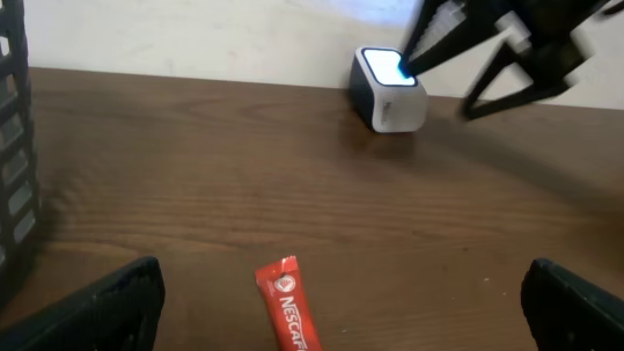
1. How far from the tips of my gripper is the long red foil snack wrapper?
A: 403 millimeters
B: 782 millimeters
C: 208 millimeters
C: 208 millimeters
